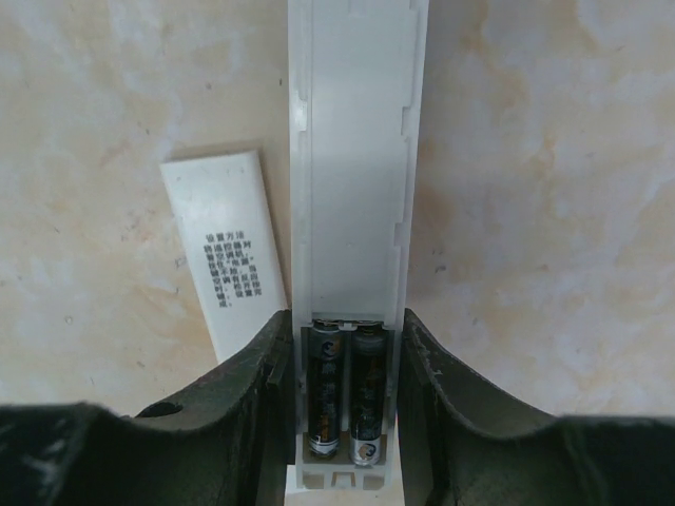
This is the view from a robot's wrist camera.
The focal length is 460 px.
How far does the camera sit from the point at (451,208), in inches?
Approximately 5.9 in.

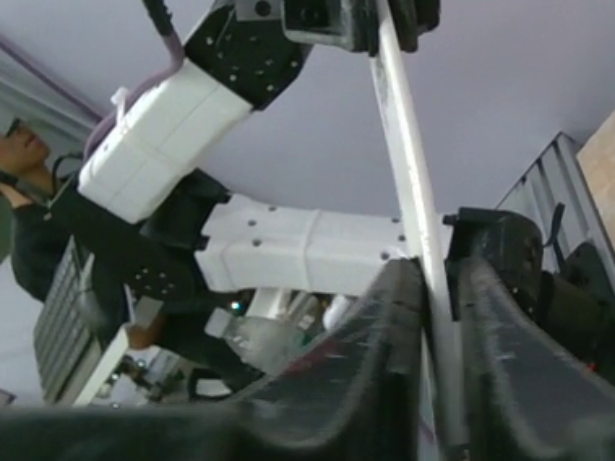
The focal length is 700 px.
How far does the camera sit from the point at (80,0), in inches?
Approximately 31.0 in.

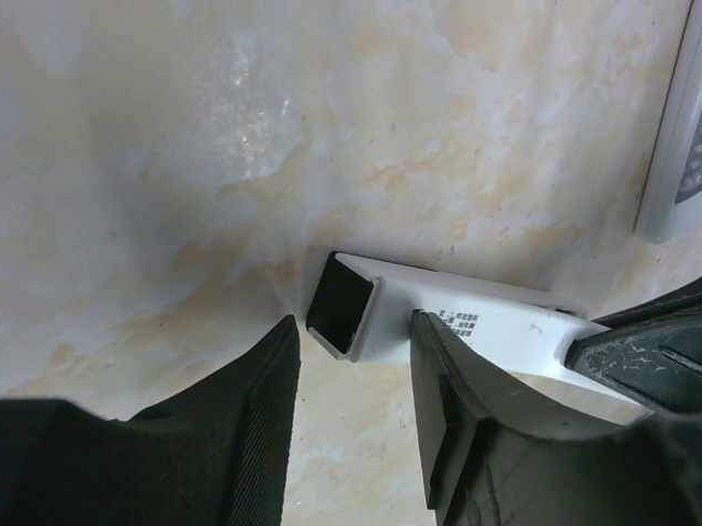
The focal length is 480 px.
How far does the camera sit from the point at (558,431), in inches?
Approximately 2.8 in.

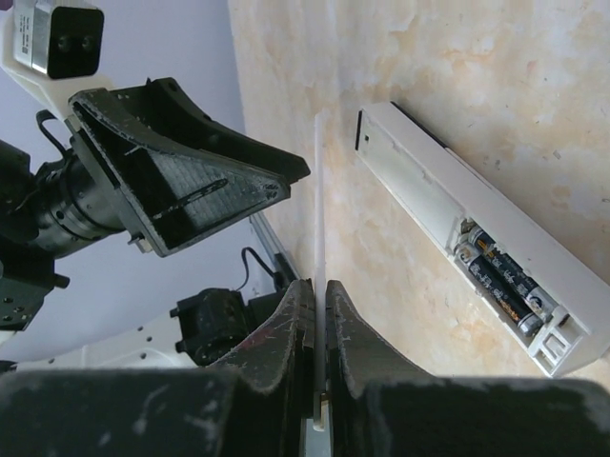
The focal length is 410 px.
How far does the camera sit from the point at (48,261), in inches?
Approximately 12.6 in.

